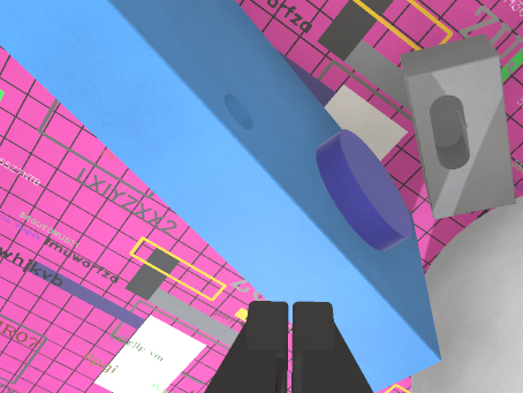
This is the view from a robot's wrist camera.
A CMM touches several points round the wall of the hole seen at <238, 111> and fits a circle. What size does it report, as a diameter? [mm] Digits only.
13

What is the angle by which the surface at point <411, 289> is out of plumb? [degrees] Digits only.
0

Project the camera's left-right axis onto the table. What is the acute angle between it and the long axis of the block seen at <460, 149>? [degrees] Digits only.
73

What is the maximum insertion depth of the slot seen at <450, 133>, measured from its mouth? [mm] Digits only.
20

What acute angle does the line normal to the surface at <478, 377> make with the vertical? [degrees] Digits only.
87

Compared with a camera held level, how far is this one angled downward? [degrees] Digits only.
58

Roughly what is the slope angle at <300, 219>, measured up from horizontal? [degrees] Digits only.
1

